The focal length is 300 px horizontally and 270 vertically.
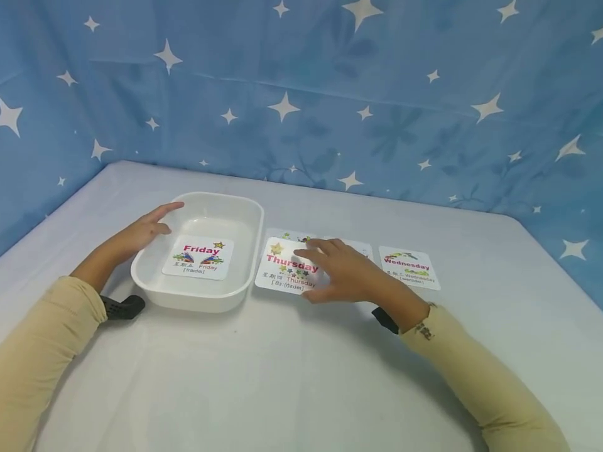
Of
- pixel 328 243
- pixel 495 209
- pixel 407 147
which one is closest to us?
pixel 328 243

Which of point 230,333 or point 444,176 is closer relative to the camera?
point 230,333

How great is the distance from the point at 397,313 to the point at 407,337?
0.03 metres

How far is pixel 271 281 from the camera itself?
437 mm

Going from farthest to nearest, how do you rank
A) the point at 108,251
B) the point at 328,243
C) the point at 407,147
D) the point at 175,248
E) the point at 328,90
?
the point at 407,147 > the point at 328,90 > the point at 175,248 > the point at 328,243 > the point at 108,251

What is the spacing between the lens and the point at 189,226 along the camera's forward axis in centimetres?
52.1

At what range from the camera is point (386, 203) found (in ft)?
2.39

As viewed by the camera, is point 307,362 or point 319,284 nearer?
point 307,362

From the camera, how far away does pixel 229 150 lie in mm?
660

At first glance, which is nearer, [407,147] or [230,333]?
[230,333]

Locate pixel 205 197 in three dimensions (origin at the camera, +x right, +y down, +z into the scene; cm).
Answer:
(-18.4, -6.1, 55.1)

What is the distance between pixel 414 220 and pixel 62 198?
725mm

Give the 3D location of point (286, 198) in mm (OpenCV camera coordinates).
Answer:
(-35, -68, 658)

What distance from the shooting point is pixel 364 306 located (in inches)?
18.54

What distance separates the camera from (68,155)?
0.52 m

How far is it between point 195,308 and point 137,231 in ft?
0.48

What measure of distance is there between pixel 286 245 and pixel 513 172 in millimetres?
563

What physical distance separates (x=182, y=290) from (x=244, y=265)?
0.362 feet

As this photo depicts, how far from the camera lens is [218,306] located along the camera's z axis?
415mm

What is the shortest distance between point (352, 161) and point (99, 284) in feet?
1.82

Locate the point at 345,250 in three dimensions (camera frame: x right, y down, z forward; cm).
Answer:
(6.1, 3.9, 42.6)

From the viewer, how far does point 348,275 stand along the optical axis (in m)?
0.38

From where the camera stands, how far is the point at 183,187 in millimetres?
642
